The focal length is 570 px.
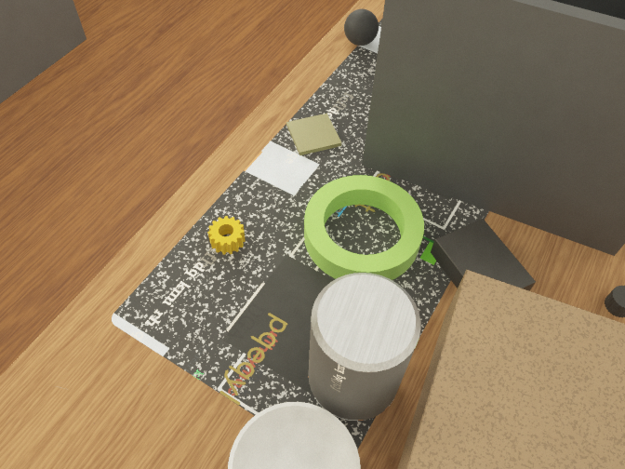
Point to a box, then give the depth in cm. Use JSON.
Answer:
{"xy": [479, 256], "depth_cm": 51.8}

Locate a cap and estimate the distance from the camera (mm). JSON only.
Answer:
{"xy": [622, 301], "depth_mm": 504}

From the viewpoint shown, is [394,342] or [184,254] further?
[184,254]

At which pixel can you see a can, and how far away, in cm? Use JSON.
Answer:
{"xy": [361, 344], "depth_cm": 37.3}

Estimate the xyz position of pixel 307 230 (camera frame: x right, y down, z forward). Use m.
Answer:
(-0.005, -0.004, 0.530)

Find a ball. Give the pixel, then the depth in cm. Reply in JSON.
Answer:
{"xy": [361, 27], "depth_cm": 69.0}

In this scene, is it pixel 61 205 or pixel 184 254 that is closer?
pixel 184 254

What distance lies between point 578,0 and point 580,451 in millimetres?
609

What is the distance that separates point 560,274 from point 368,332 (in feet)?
0.83

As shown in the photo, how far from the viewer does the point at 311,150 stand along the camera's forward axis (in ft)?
2.01

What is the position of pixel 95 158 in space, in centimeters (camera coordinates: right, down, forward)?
(-61.9, -21.6, 162.9)

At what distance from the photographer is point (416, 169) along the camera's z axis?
57.9cm

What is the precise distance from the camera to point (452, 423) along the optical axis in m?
0.38

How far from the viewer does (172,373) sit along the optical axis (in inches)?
18.64

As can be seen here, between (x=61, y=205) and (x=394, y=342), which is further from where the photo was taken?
(x=61, y=205)

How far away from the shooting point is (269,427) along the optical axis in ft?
1.42

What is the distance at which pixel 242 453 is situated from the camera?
0.42m

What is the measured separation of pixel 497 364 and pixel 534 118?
20.6 centimetres

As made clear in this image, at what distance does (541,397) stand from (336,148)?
33.6cm

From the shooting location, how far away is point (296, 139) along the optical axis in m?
0.62

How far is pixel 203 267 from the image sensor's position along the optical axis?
53.2cm
